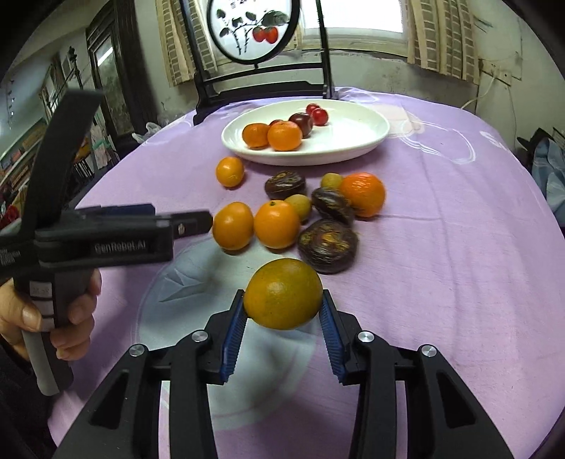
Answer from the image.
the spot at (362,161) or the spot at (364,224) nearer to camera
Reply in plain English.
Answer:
Checking the spot at (362,161) against the spot at (364,224), the one with less depth is the spot at (364,224).
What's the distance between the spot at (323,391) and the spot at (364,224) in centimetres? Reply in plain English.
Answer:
The straight-line distance between the spot at (323,391) and the spot at (364,224) is 14.2 cm.
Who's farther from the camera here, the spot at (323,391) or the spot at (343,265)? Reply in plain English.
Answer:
Measured from the camera, the farther of the spot at (323,391) and the spot at (343,265) is the spot at (343,265).
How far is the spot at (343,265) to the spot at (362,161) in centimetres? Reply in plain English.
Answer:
Straight-line distance, the spot at (343,265) to the spot at (362,161): 16.5 cm.
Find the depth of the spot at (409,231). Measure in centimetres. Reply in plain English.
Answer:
The distance between the lens and the spot at (409,231) is 17.4 cm.
